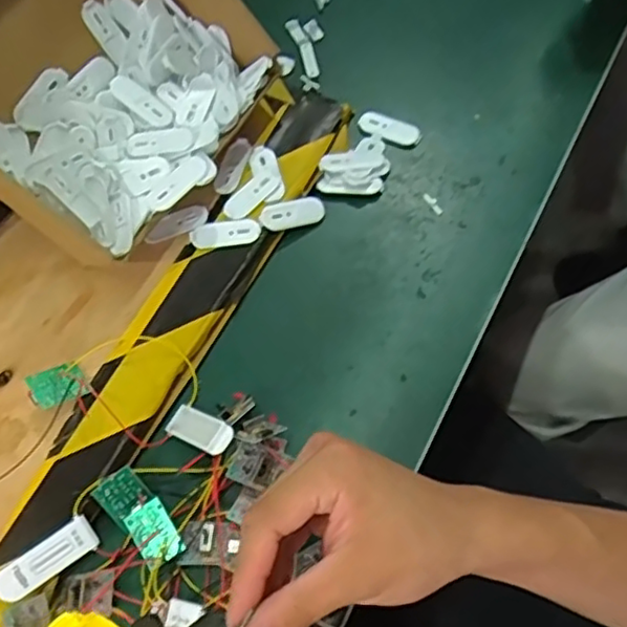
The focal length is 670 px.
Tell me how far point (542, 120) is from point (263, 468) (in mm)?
369

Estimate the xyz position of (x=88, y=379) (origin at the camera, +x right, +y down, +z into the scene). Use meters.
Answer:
(-0.149, 0.043, 0.443)

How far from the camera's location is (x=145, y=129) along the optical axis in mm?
483

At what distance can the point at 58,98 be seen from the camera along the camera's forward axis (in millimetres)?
463

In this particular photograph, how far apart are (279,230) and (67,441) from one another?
0.20 metres

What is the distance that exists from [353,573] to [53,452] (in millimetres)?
222

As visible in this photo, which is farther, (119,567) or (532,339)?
(532,339)

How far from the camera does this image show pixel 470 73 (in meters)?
0.59

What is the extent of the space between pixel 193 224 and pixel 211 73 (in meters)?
0.12

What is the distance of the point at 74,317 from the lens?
18.49 inches

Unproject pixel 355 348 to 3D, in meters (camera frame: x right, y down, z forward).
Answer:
(0.029, 0.024, 0.459)

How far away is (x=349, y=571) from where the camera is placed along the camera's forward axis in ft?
0.97

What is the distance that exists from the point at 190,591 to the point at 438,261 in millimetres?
272

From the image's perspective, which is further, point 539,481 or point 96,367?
point 539,481

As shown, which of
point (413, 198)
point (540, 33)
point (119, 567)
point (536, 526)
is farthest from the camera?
point (540, 33)

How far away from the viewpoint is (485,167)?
512mm

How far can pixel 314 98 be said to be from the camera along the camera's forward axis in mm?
542

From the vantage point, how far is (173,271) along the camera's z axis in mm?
475

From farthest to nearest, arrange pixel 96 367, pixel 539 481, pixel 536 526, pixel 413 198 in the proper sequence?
pixel 539 481 > pixel 413 198 > pixel 96 367 > pixel 536 526

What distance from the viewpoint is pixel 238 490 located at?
16.27 inches

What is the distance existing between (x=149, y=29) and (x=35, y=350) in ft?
0.81

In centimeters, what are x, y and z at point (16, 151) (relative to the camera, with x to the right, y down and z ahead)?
(-19.9, -10.9, 44.9)

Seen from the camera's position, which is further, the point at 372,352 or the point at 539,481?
the point at 539,481
